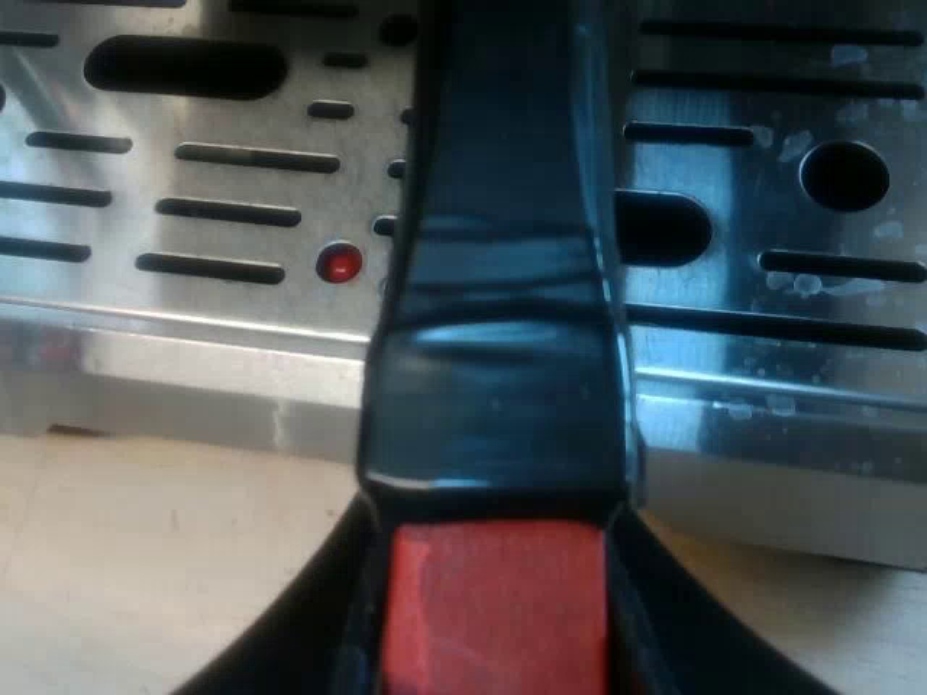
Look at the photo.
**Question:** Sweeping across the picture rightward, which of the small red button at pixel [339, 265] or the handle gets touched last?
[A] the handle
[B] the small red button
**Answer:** [A] the handle

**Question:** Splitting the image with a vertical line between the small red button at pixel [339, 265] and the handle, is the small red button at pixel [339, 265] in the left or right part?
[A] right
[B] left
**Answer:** [B] left

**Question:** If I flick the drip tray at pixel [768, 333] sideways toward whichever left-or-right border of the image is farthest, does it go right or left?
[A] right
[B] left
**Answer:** [B] left

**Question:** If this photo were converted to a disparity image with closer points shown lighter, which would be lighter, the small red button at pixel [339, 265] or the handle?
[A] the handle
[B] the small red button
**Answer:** [A] the handle

